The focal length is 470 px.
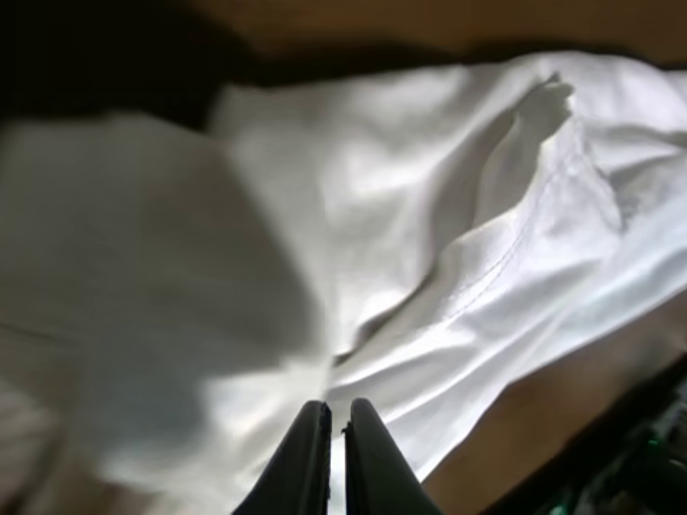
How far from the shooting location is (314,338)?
0.143m

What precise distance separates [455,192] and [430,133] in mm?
29

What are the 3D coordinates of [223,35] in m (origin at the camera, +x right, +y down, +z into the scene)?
(-0.027, -0.051, 0.105)

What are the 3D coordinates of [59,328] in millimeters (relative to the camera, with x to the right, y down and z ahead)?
(-65, 16, 103)

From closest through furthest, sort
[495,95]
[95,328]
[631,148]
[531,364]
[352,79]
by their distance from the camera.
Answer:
1. [95,328]
2. [352,79]
3. [495,95]
4. [631,148]
5. [531,364]

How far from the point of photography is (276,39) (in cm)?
11.3

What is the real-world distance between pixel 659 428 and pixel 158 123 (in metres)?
0.544

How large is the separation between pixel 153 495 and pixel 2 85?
0.396ft

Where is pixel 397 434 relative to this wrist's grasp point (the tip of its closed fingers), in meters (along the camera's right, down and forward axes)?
(0.027, 0.042, 0.104)

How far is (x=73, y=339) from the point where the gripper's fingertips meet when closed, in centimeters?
6.1

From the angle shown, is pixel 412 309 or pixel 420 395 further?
pixel 420 395

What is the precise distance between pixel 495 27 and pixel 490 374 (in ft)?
0.508

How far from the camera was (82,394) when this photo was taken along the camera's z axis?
11.0 cm

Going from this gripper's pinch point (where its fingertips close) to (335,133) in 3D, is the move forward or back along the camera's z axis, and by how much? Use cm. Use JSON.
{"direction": "forward", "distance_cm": 3.1}

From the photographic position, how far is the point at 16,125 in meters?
0.087

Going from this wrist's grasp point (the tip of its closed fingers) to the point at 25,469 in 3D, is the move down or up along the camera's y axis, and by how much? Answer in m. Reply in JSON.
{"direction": "down", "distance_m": 0.020}

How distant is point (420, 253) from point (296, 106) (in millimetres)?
73

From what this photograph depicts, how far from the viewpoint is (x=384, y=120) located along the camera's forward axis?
5.31 inches

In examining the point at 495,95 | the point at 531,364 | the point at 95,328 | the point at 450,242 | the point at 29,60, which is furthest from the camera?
the point at 531,364

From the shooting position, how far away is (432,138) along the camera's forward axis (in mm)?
148

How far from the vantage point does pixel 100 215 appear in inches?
3.95

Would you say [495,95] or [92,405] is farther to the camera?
[495,95]

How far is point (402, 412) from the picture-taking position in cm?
19.4

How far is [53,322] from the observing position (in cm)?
10.2

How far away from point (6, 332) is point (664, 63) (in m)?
0.300

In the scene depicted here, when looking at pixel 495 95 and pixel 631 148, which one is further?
pixel 631 148

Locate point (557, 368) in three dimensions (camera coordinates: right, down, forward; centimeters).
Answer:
(14.4, 7.5, 31.6)
